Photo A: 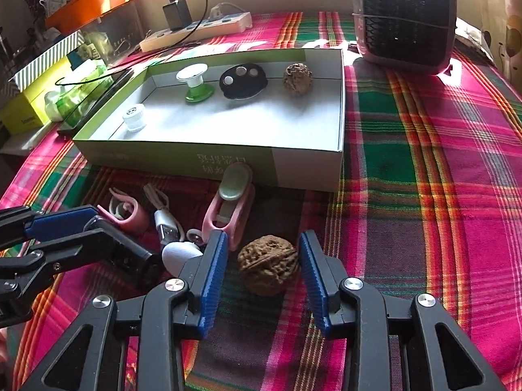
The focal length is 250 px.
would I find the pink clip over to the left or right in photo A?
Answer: left
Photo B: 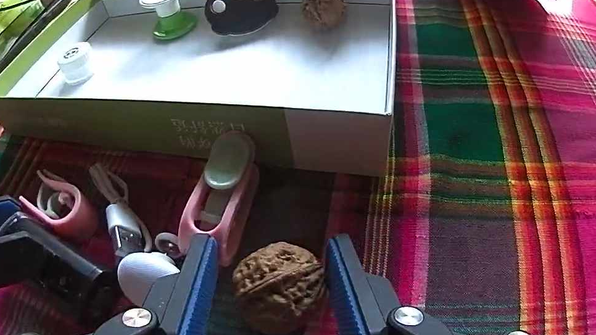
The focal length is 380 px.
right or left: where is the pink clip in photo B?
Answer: left
